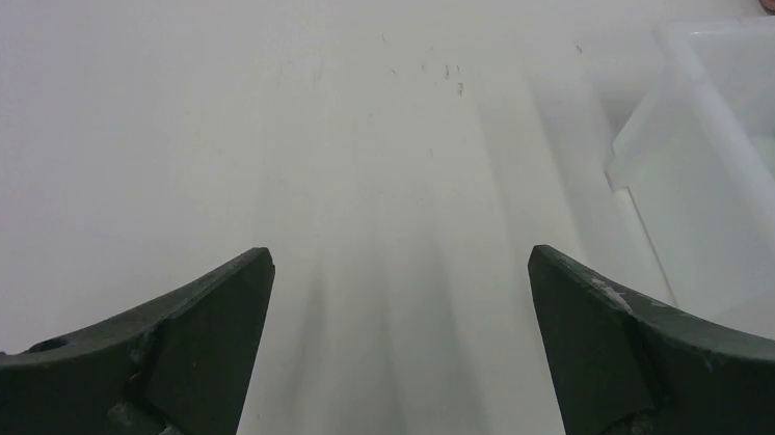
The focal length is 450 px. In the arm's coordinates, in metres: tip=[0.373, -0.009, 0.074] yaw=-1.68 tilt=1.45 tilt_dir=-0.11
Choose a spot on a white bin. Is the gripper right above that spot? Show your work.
White bin: pixel (725, 164)
Spot straight below the gripper: (403, 318)
Offset right in the picture ≈ 0.119 m
Offset up in the picture ≈ 0.032 m
Picture right, in the arm's axes = (cos(yaw), sin(yaw)) = (cos(-1.68), sin(-1.68)) = (-0.109, -0.994)
Picture up, in the arm's axes = (-sin(yaw), cos(yaw)) = (0.994, -0.109)
Move = offset right × picture right + offset up × picture up = 0.119 × (-0.109, -0.994) + 0.032 × (0.994, -0.109) = (0.019, -0.122) m
Goal = tip + move = (0.373, -0.009) + (0.019, -0.122) = (0.392, -0.131) m
Length of the move = √(0.019² + (-0.122)²) = 0.123 m
Lined up (within 0.02 m)? 0.123 ≥ 0.02, so no
